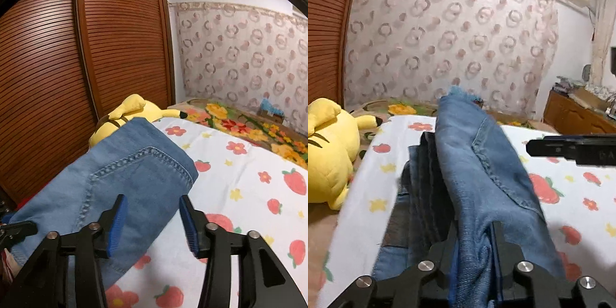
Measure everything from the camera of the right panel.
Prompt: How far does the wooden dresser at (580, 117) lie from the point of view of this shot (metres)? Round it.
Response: Its depth is about 1.71 m.

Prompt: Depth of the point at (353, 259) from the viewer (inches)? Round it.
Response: I'd estimate 6 in.

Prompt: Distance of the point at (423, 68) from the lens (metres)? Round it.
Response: The point at (423, 68) sits about 1.89 m away.

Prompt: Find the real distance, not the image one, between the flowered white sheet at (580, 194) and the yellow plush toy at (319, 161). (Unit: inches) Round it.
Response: 22 in or so.

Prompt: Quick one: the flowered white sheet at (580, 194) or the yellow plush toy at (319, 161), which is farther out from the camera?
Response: I think the yellow plush toy.

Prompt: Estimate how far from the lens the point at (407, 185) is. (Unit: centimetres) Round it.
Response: It's roughly 26 cm from the lens.

